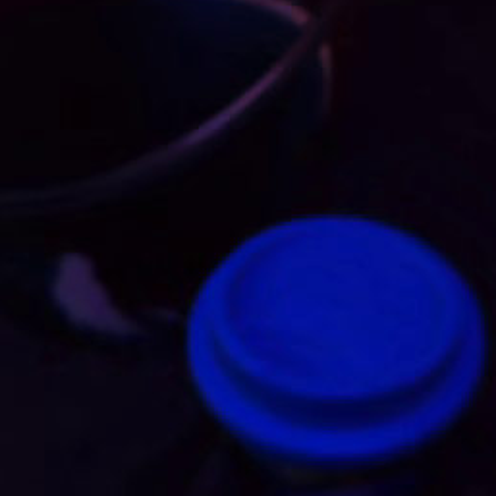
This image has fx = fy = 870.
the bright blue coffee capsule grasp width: 36 millimetres
